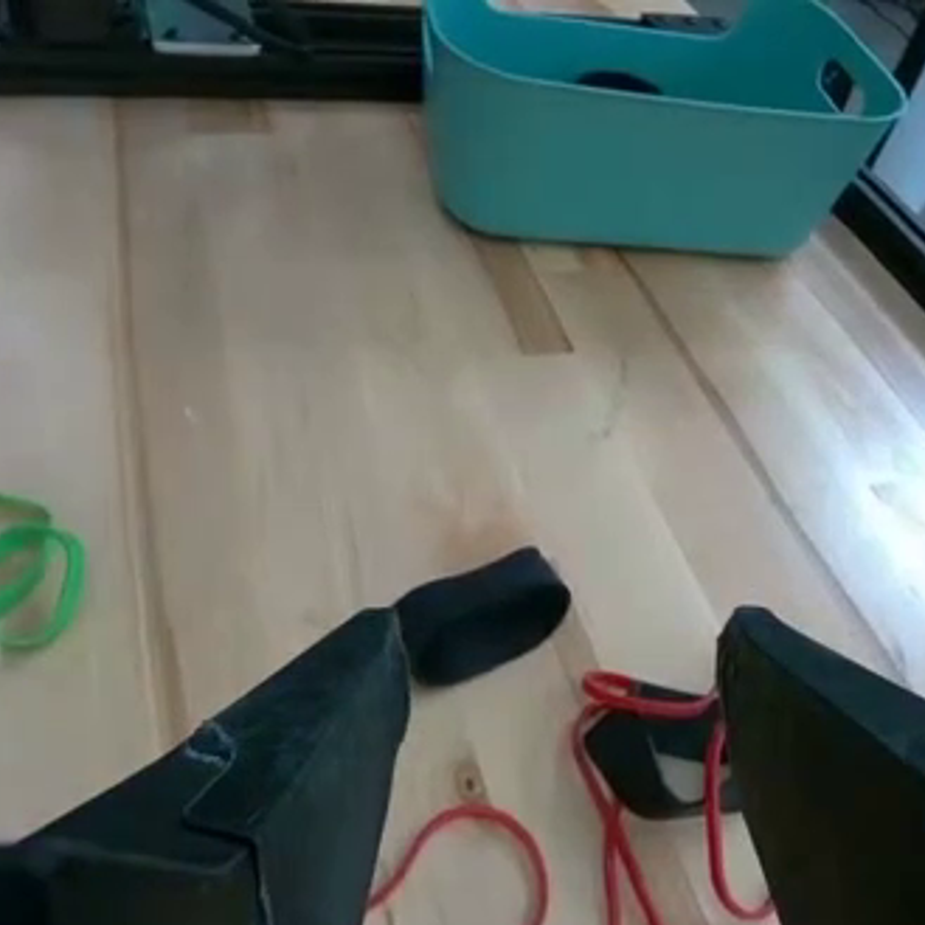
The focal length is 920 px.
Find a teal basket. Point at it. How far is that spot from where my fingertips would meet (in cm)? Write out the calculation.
Where the fingertips would meet: at (580, 653), depth: about 10.9 cm
Teal basket: at (704, 167), depth: about 37.9 cm
Forward = object depth - fingertip depth = 37.9 - 10.9 = 27.0 cm
Right of the fingertips: about 7.8 cm
Down from the fingertips: about -15.5 cm
Distance = sqrt(forward^2 + right^2 + down^2) = sqrt(27.0^2 + 7.8^2 + (-15.5)^2) = 32.1 cm
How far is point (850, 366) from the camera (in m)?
0.389
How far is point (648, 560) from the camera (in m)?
0.297
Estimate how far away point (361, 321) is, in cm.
35.3
